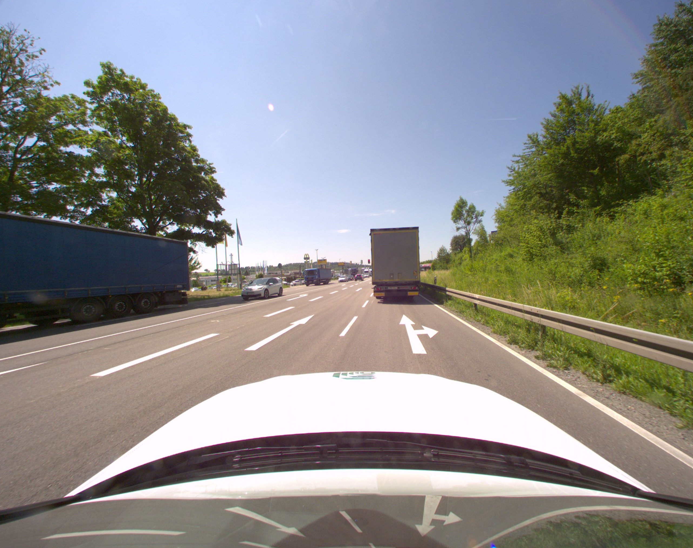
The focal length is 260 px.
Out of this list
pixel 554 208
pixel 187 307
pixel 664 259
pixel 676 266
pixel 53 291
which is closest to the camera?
pixel 676 266

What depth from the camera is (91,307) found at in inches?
443

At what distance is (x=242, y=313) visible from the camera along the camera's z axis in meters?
11.6

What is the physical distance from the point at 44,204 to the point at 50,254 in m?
9.95

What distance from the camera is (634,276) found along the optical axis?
792 cm

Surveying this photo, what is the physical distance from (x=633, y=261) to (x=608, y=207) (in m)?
12.2

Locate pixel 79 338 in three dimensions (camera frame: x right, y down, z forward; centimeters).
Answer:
(-766, 183, 764)

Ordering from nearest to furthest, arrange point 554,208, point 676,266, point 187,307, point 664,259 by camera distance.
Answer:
point 676,266 < point 664,259 < point 187,307 < point 554,208

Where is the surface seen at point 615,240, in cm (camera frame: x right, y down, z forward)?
(1196, -148, 1143)

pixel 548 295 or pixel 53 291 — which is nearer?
pixel 548 295

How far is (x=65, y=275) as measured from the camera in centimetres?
1037

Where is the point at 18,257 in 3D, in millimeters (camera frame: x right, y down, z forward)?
(-11144, -568, 9068)

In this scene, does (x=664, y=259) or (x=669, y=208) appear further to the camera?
(x=669, y=208)

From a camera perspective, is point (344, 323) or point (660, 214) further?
point (660, 214)

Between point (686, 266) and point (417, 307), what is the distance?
789 centimetres

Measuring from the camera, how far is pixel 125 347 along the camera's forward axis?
20.5ft

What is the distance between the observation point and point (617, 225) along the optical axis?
14.2m

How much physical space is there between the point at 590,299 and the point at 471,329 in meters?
5.34

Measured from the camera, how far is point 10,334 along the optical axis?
362 inches

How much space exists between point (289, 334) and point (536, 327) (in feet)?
18.3

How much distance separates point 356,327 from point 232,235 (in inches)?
913

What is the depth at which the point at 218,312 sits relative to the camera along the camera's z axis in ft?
39.8

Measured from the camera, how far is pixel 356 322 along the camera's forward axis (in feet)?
27.5
